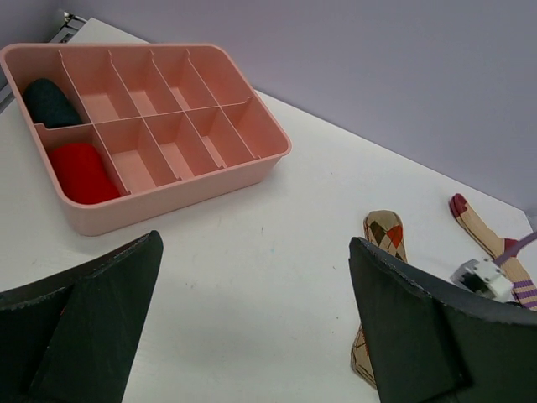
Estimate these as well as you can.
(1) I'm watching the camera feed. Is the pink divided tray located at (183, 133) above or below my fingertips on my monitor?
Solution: above
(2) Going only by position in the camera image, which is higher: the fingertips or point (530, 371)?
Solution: the fingertips
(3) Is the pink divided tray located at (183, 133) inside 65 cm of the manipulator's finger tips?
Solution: yes
